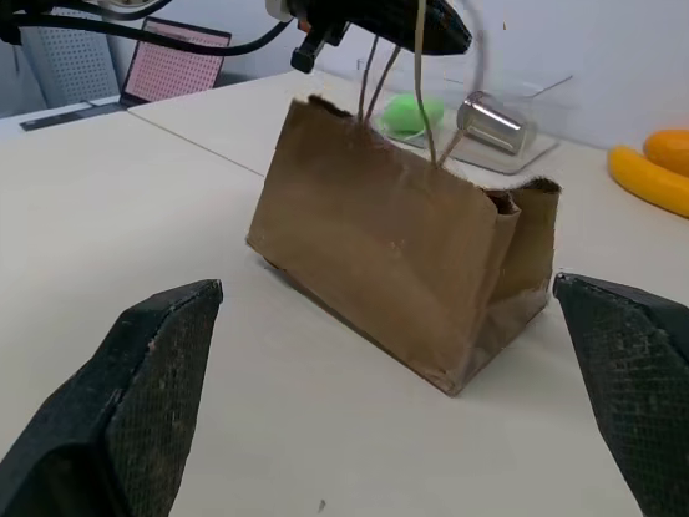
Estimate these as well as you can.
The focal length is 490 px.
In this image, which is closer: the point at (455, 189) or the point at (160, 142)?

the point at (455, 189)

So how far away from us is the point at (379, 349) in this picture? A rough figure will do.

about 13 inches

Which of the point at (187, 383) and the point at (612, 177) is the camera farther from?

the point at (612, 177)

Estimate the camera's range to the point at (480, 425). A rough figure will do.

about 11 inches

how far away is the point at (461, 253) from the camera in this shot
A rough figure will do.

about 11 inches

